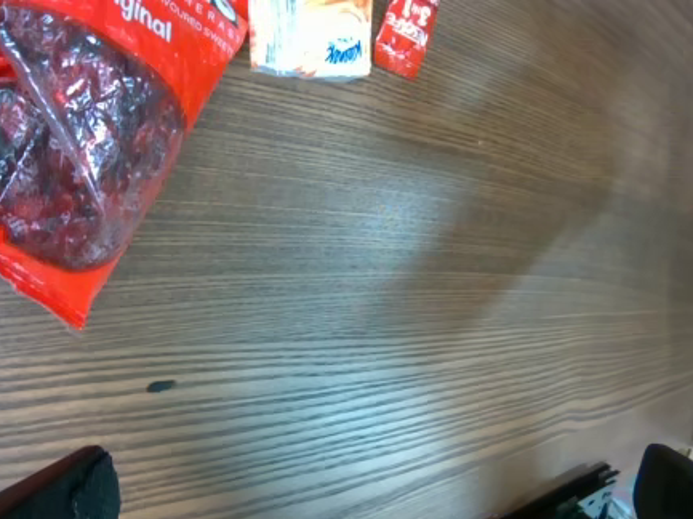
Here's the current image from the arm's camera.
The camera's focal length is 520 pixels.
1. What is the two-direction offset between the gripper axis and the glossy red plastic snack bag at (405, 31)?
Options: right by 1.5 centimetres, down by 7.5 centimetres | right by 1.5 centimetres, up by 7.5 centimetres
right by 1.5 centimetres, up by 7.5 centimetres
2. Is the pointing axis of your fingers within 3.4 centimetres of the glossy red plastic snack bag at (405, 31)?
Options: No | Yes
No
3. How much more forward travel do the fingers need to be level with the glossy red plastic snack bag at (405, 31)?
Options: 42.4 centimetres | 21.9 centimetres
21.9 centimetres
